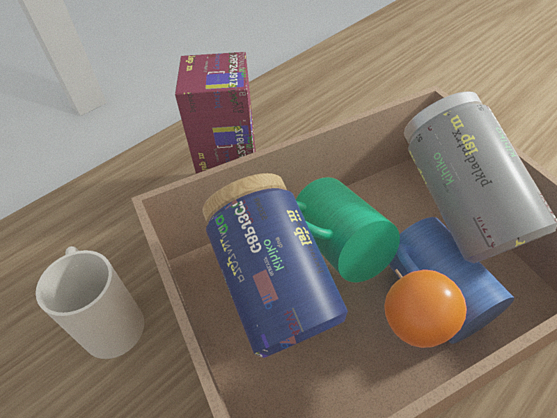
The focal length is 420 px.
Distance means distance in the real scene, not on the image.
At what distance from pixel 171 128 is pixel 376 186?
1.129 ft

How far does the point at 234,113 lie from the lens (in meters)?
0.449

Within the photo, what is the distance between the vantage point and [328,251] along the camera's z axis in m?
0.403

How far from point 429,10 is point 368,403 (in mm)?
838

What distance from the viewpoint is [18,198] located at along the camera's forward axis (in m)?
1.425

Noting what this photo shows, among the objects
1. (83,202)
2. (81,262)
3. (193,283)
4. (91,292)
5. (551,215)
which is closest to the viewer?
(551,215)

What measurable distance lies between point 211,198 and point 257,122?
0.366 m

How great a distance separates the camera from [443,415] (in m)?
0.402

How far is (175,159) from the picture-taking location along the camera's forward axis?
2.096 ft

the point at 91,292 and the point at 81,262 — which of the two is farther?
the point at 91,292

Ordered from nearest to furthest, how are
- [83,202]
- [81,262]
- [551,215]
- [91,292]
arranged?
[551,215] < [81,262] < [91,292] < [83,202]

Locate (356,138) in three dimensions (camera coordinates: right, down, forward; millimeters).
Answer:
(99, -88, 525)

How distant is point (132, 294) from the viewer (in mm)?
495

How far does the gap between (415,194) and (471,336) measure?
205mm

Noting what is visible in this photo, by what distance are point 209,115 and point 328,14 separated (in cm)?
198.1

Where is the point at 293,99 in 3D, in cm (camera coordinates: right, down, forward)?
(2.6, -19.1, 72.4)

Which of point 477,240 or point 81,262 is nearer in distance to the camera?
point 477,240

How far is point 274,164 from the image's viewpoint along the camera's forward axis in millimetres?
486

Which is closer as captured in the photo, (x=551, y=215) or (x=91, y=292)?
(x=551, y=215)

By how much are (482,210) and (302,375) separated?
238mm

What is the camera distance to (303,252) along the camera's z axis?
1.078 feet

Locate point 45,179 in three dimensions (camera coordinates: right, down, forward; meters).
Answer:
(-0.828, -0.105, 1.478)

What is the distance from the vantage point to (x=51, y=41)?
1.464m
